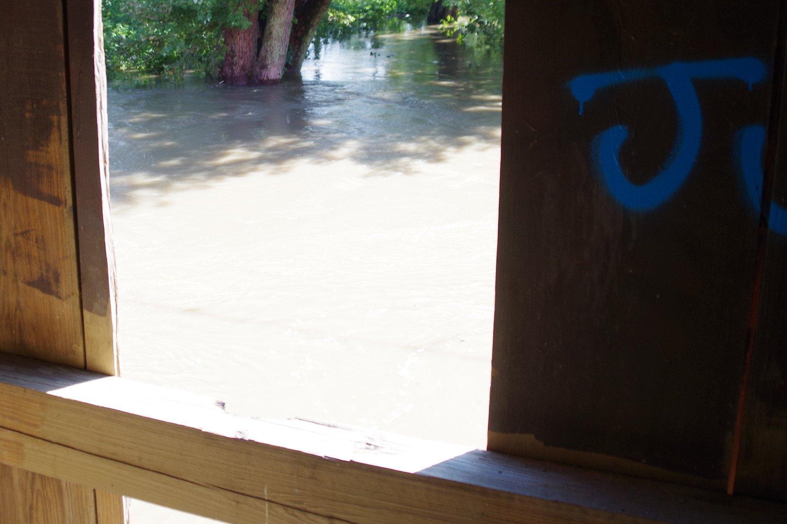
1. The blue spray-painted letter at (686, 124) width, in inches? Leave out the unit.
9.2
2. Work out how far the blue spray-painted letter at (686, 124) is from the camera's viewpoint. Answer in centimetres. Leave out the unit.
139.3
